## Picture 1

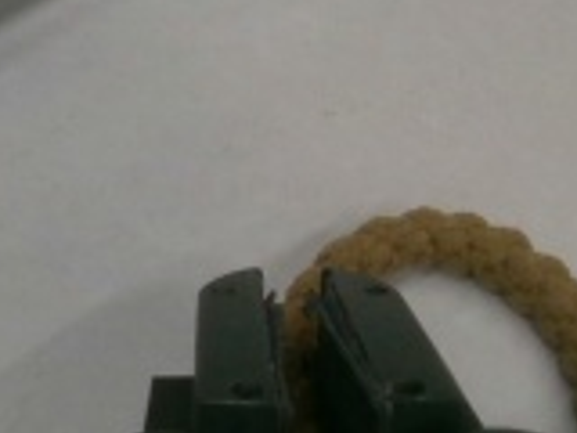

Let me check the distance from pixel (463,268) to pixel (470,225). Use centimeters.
I'd say 0.6 cm.

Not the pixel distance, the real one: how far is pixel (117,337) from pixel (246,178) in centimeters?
The distance is about 3.5 cm.

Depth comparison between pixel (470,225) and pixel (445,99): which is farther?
Pixel (445,99) is more distant.

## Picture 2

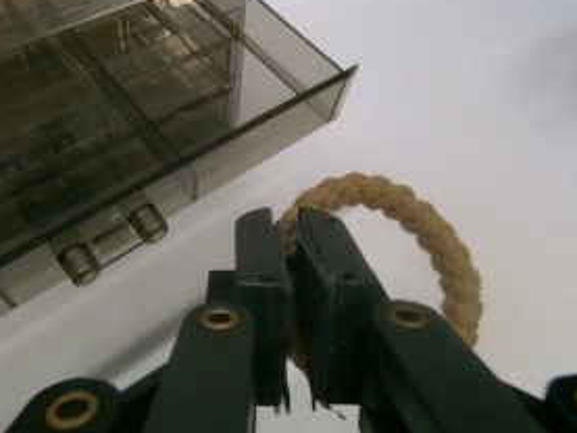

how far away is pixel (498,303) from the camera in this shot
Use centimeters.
Roughly 24.8 cm.

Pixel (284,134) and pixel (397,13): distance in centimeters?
I get 25.7 cm.

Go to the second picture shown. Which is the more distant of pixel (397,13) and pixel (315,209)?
The more distant is pixel (397,13).

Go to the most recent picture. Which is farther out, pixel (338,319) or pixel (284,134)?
The farther one is pixel (284,134).

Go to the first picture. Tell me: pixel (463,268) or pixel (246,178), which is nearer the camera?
Pixel (463,268) is in front.

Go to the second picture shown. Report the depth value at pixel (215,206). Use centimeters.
Looks like 25.1 cm.

